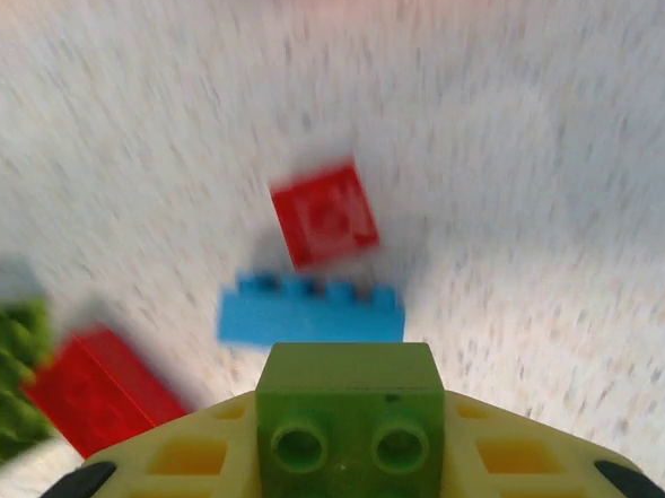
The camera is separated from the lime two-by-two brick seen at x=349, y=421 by 7.0 cm.
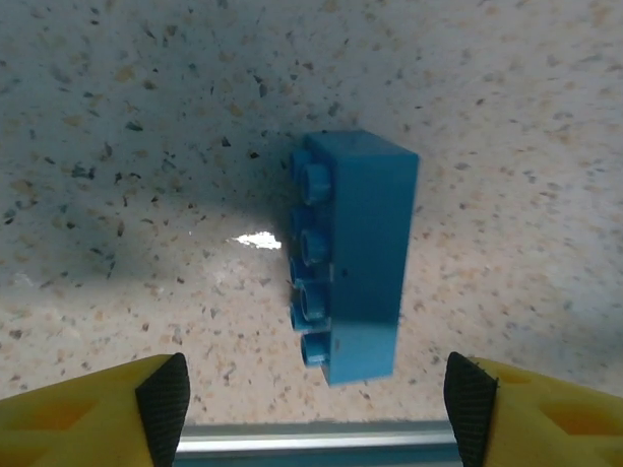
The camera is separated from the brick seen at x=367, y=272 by 9.6 cm.
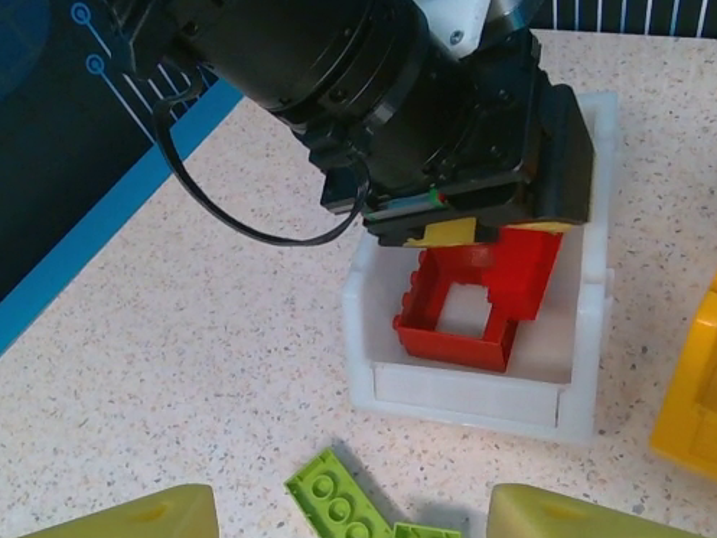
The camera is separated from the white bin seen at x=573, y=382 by 24.7 cm.
